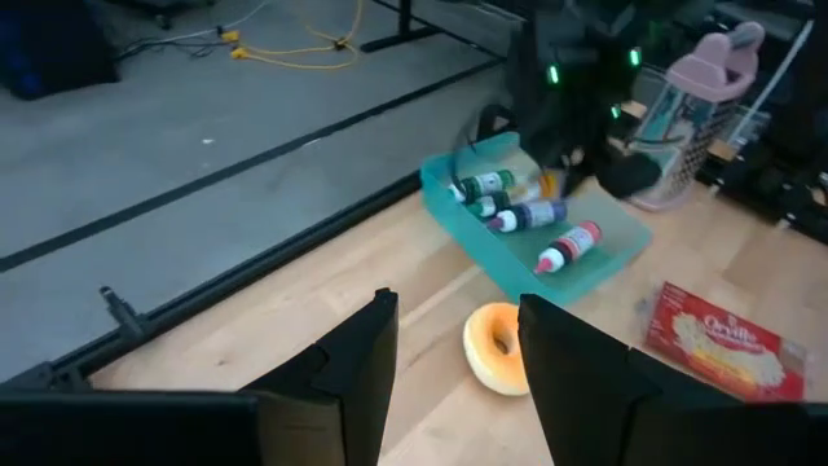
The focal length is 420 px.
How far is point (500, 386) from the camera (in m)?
0.403
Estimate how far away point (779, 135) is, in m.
0.605
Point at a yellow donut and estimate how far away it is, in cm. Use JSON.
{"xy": [489, 330], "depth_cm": 43.3}
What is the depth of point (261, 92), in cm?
242.4
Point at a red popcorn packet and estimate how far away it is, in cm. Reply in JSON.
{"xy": [754, 363], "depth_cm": 45.7}
